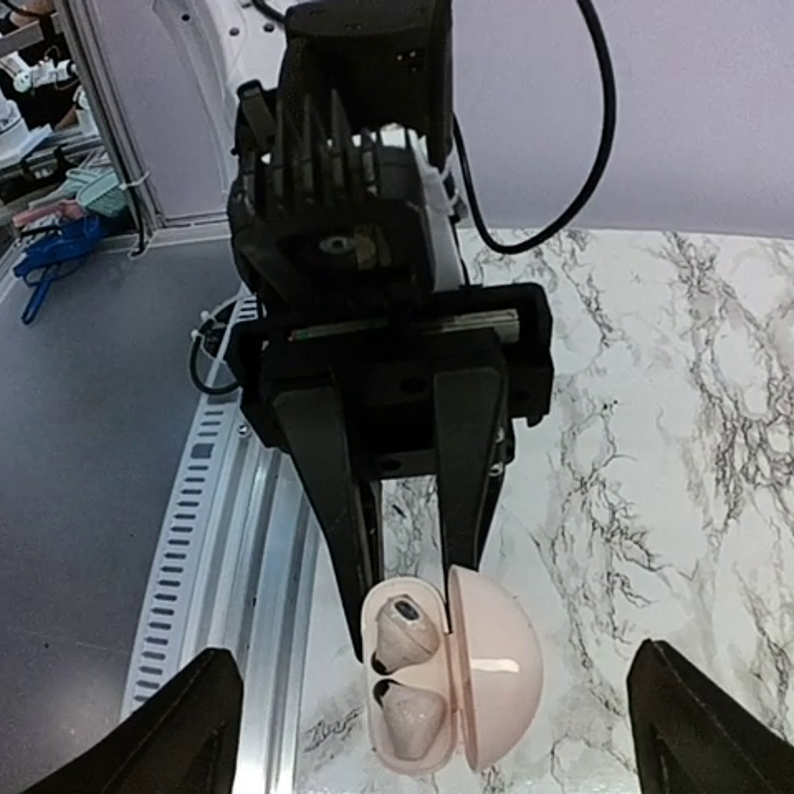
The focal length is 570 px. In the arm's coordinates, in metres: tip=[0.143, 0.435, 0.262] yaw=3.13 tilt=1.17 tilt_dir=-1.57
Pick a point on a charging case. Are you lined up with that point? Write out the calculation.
Charging case: at (485, 669)
Spot straight below the gripper: (442, 704)
Gap right in the image ≈ 0.010 m
Gap up in the image ≈ 0.005 m
Image right, in the arm's axes = (cos(yaw), sin(yaw)) = (cos(3.13), sin(3.13)) = (-1.000, 0.012)
Image up, in the arm's axes = (-sin(yaw), cos(yaw)) = (-0.012, -1.000)
Move = gap right × image right + gap up × image up = 0.010 × (-1.000, 0.012) + 0.005 × (-0.012, -1.000) = (-0.010, -0.005) m
New position = tip + move = (0.143, 0.435) + (-0.010, -0.005) = (0.133, 0.430) m
Length of the move = √((-0.010)² + (-0.005)²) = 0.011 m
Lined up (within 0.02 m)? 0.011 < 0.02, so yes
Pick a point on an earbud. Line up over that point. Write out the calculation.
Earbud: at (407, 637)
Spot straight below the gripper: (442, 704)
Gap right in the image ≈ -0.007 m
Gap up in the image ≈ 0.016 m
Image right, in the arm's axes = (cos(yaw), sin(yaw)) = (cos(3.13), sin(3.13)) = (-1.000, 0.012)
Image up, in the arm's axes = (-sin(yaw), cos(yaw)) = (-0.012, -1.000)
Move = gap right × image right + gap up × image up = -0.007 × (-1.000, 0.012) + 0.016 × (-0.012, -1.000) = (0.007, -0.016) m
New position = tip + move = (0.143, 0.435) + (0.007, -0.016) = (0.150, 0.419) m
Length of the move = √(0.007² + (-0.016)²) = 0.017 m
Lined up already (within 0.02 m)? 0.017 < 0.02, so yes
